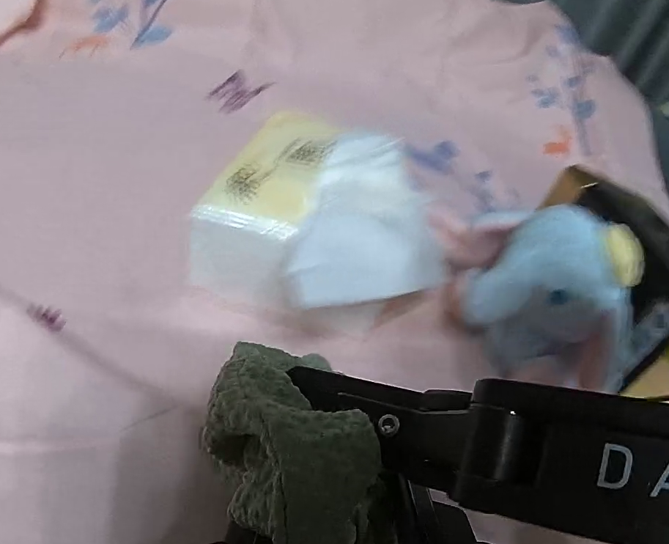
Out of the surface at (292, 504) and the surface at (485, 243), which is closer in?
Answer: surface at (292, 504)
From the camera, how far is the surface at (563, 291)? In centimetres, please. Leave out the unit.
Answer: 18.8
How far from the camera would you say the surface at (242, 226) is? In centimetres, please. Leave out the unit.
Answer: 17.9
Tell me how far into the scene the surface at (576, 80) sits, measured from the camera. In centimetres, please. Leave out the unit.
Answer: 57.8
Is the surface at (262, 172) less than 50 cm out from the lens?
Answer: Yes
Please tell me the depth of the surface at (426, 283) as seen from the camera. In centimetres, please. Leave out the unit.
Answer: 17.7
